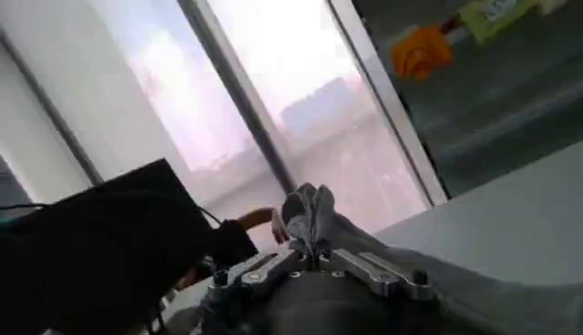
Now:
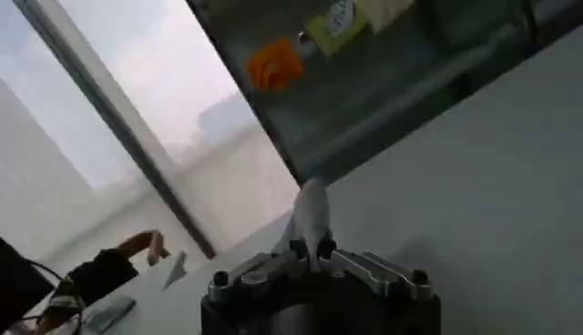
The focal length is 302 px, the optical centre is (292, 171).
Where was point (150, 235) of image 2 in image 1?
[270, 211]
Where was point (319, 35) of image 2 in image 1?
[472, 21]
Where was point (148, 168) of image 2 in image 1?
[267, 151]
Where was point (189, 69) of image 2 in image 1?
[315, 59]
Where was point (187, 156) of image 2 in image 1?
[304, 142]
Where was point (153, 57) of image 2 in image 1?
[283, 48]
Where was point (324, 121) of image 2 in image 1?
[453, 114]
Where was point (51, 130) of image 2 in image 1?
[193, 113]
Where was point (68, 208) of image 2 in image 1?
[199, 180]
